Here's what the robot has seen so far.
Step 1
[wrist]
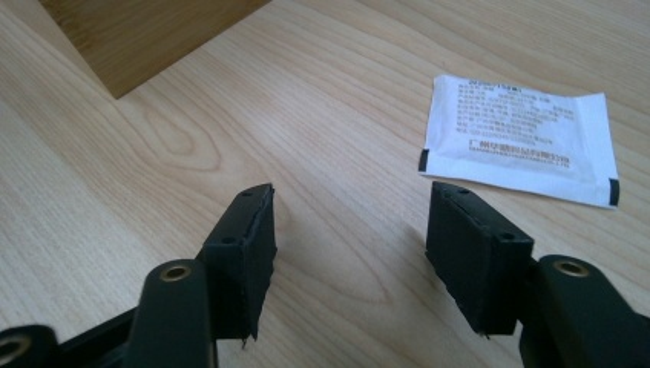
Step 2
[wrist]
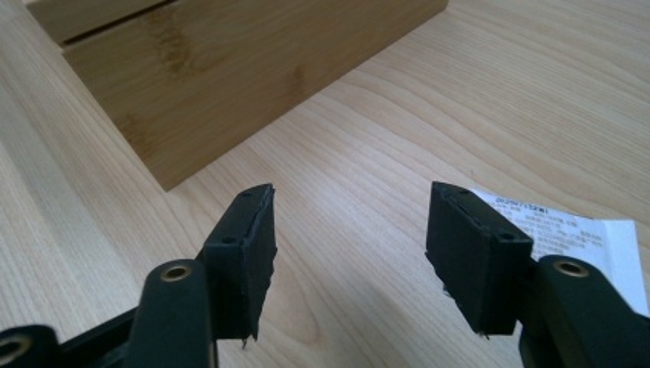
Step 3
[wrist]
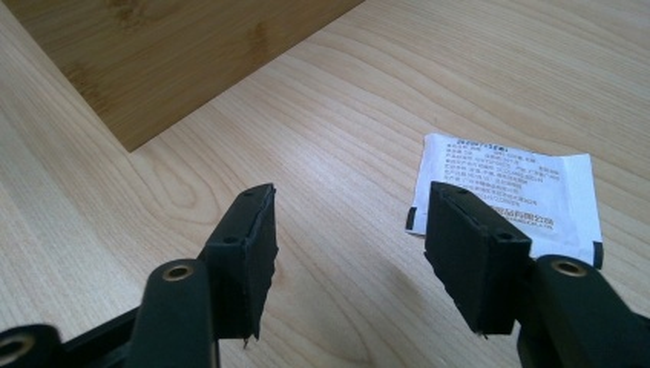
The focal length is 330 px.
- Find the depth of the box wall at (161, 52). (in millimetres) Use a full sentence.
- The distance from the camera to the box wall at (161, 52) comes out to 138 millimeters.
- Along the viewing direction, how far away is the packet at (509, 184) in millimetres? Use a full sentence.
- The range from the camera to the packet at (509, 184) is 131 millimeters.
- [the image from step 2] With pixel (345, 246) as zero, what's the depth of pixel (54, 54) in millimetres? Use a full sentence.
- The front-to-back separation from pixel (345, 246) back to pixel (54, 54) is 83 millimeters.
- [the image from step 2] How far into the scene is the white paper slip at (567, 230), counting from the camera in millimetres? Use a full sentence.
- The distance from the camera to the white paper slip at (567, 230) comes out to 133 millimeters.
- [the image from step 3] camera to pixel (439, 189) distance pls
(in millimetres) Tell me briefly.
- Along the camera's viewing axis, pixel (439, 189) is 87 millimeters out.
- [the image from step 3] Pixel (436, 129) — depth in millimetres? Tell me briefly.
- The distance from the camera to pixel (436, 129) is 156 millimeters.
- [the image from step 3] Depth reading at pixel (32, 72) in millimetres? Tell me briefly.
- Pixel (32, 72) has a depth from the camera of 189 millimeters.
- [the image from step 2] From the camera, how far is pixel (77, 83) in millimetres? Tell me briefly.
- Along the camera's viewing axis, pixel (77, 83) is 203 millimeters out.
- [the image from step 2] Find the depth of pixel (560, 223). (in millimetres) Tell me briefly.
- The distance from the camera to pixel (560, 223) is 135 millimeters.
